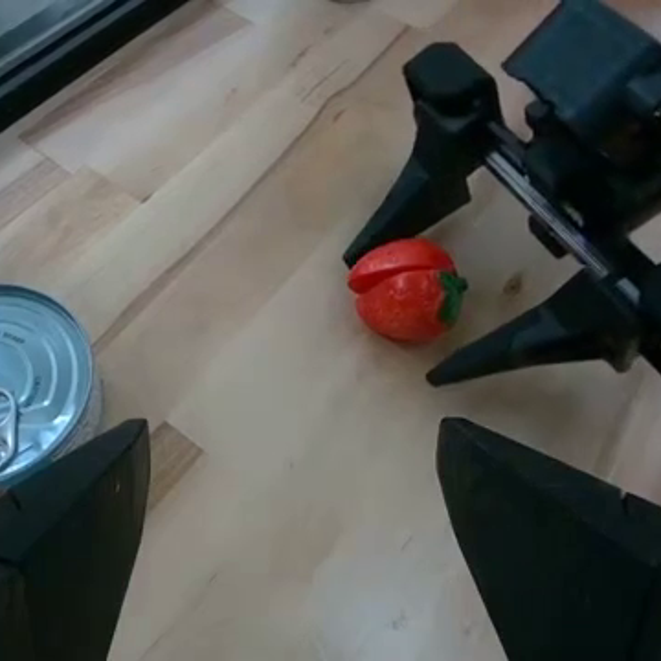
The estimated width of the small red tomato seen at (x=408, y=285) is 4.4cm.
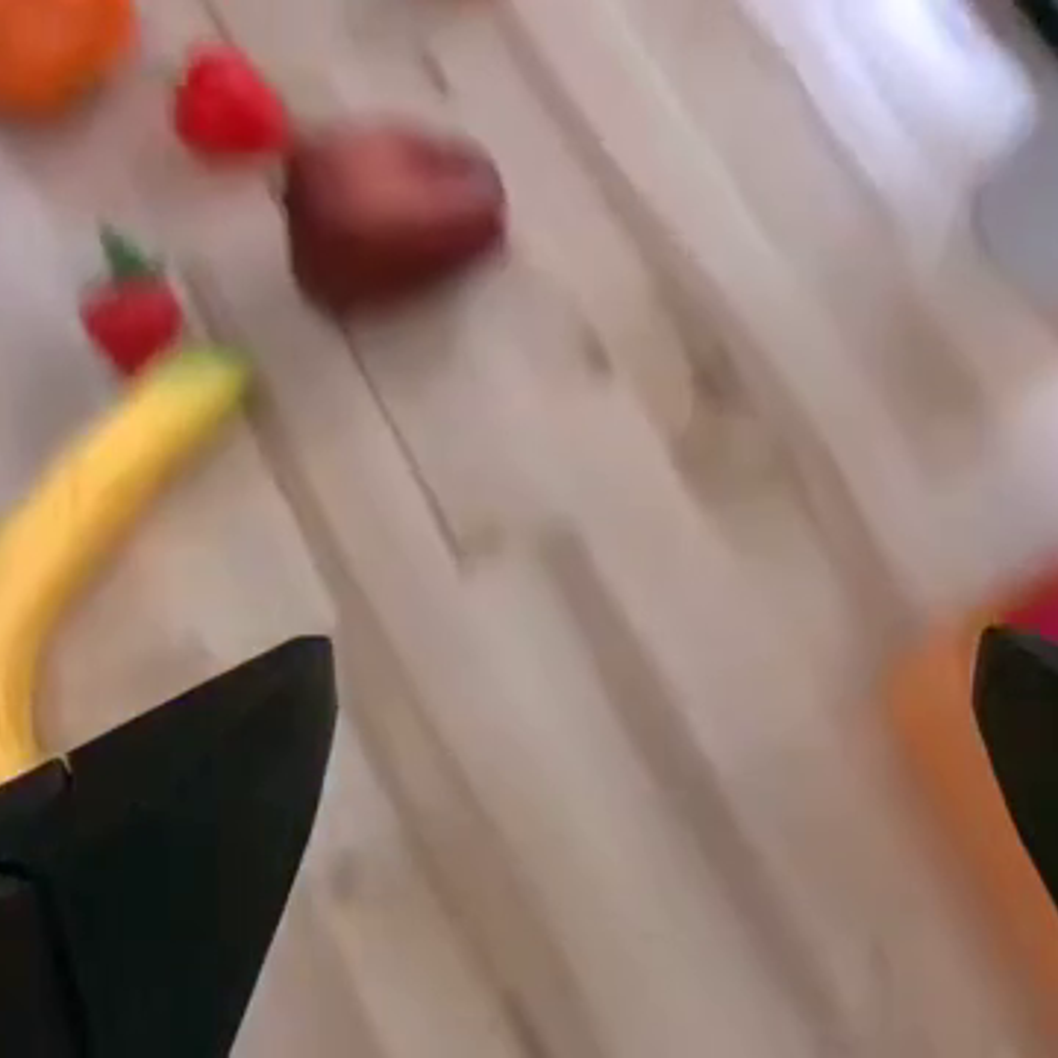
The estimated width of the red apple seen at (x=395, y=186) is 7.3cm.
